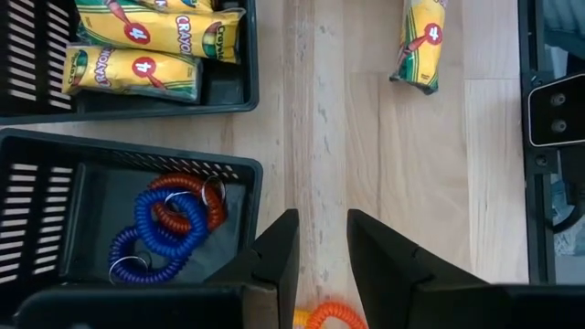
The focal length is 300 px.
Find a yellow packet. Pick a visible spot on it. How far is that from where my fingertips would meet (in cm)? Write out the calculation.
Where the fingertips would meet: pixel (322, 219), depth ≈ 11.0 cm
Yellow packet: pixel (116, 71), depth ≈ 19.5 cm
Forward = object depth − fingertip depth = 19.5 − 11.0 = 8.5 cm
Right of the fingertips ≈ -12.9 cm
Down from the fingertips ≈ -8.3 cm
Distance = √(forward² + right² + down²) = √(8.5² + (-12.9)² + (-8.3)²) = 17.5 cm
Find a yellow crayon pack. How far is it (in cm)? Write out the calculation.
Pixel: (124, 24)
Opposite edges: (82, 24), (236, 35)
Size in the image = √((236 − 82)² + (35 − 24)²) = 154 px
Real size ≈ 9.4 cm
Distance from the camera = focal length × real size ÷ size in the image = 300 × 9.4 ÷ 154 = 18.3 cm
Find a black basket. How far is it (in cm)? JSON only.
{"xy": [39, 26], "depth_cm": 19.6}
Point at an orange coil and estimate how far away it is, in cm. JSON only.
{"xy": [174, 220], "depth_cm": 20.9}
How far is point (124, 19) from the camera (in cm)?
17.7
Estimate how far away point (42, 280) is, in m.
0.200
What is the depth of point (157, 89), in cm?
20.1
